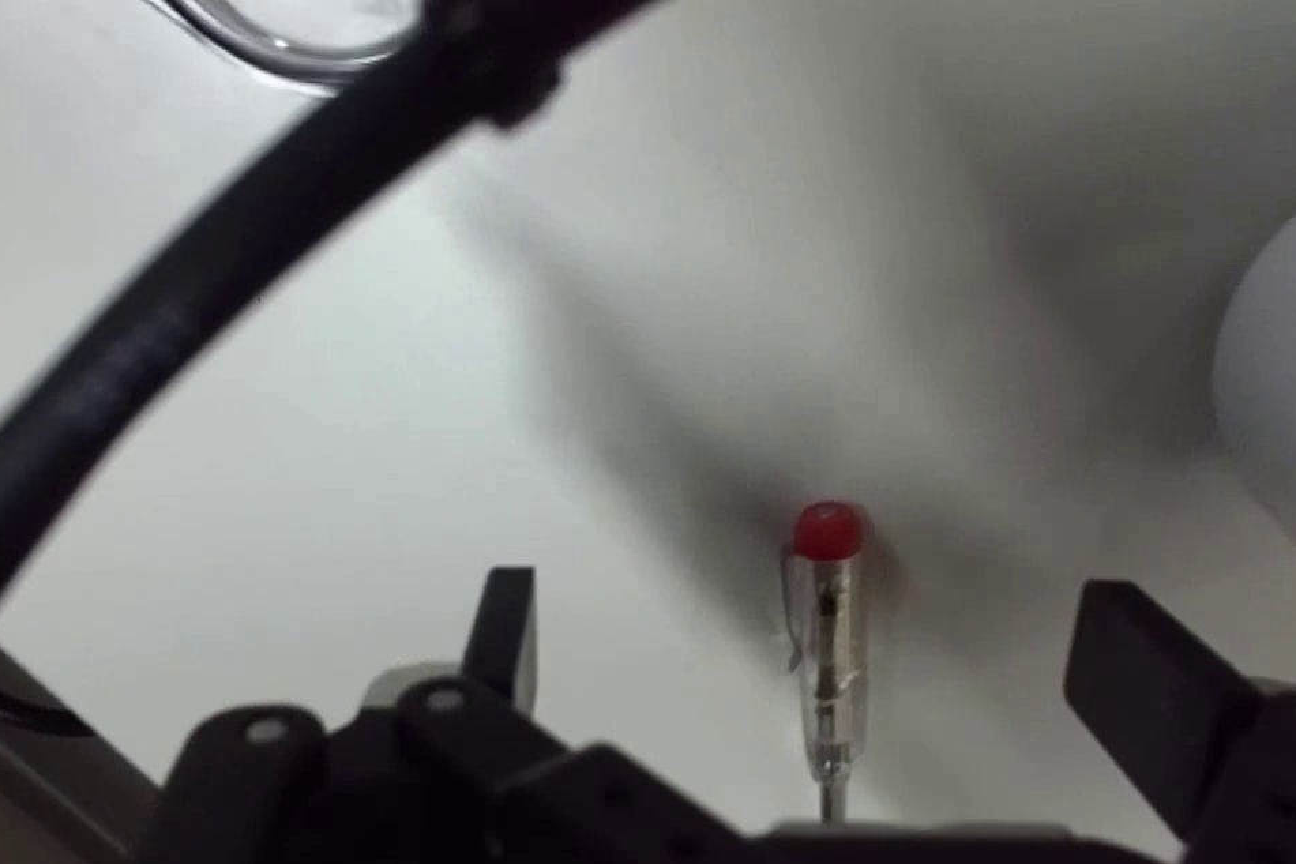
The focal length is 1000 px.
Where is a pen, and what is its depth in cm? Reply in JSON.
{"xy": [834, 654], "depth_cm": 24.8}
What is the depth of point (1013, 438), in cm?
23.4
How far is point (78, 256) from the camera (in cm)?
22.5
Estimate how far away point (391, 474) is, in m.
0.24
